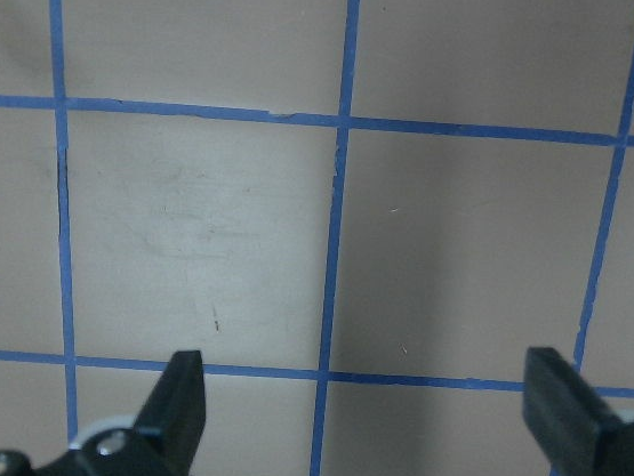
The actual distance between the surface at (327, 199) and the surface at (482, 65) is close to 172 mm.
Measured point to point, the surface at (622, 107) and the surface at (67, 161) are 477 mm apart.
The z-distance from the camera to the surface at (280, 85) is 447 mm.
